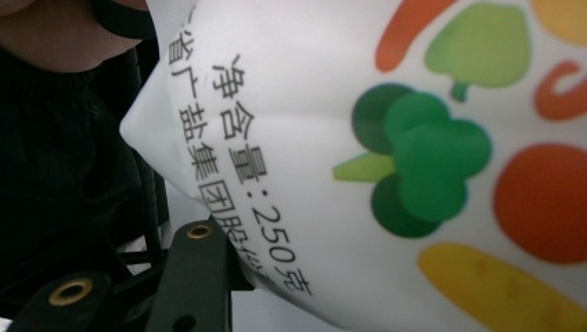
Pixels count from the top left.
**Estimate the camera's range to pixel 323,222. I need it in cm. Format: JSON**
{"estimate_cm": 6.4}

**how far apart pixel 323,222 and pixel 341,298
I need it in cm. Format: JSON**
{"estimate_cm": 2.0}

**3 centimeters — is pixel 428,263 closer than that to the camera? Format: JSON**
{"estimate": false}

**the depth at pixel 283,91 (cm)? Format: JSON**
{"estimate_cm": 6.2}

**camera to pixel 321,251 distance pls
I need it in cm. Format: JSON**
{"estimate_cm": 6.7}

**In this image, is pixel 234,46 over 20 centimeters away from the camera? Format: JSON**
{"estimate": false}

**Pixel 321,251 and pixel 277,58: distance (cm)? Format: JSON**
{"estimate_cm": 4.3}

